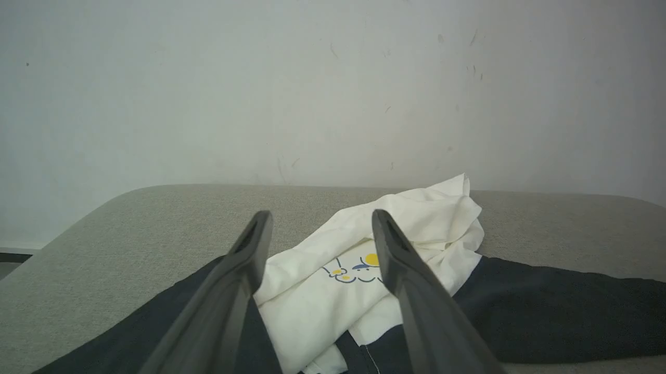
Estimate the distance from the camera to the surface at (233, 61). Answer in centimeters.
Answer: ~49.6 cm
Tell me which of the surface at (558, 183) and the surface at (481, 89) sits nearer to the lens.
Answer: the surface at (481, 89)
Is the surface at (232, 211) more remote from the camera than the surface at (532, 310)? Yes or no?
Answer: yes
So how far is the surface at (137, 319) from the surface at (232, 211) (centimeters)?
Answer: ~18.3 cm
distance camera the surface at (525, 318)
Answer in centimeters.
Answer: ~21.4 cm
